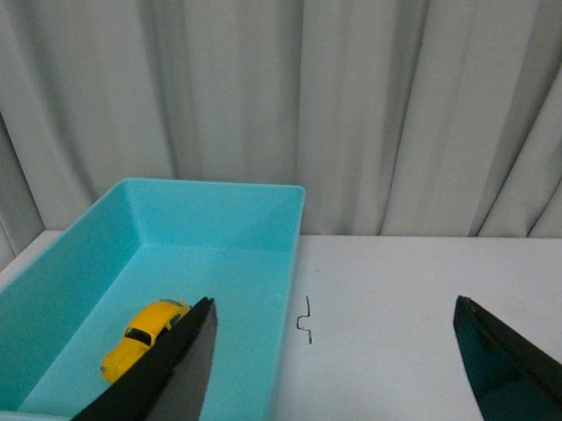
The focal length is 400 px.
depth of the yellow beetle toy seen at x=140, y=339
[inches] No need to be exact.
14
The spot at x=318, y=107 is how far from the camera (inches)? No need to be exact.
19
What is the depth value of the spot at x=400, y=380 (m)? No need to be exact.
0.37
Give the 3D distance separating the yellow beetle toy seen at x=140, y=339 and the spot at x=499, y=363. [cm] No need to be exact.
35
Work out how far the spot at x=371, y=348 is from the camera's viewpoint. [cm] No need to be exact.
40
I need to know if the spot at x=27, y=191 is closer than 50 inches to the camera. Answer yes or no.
Yes.
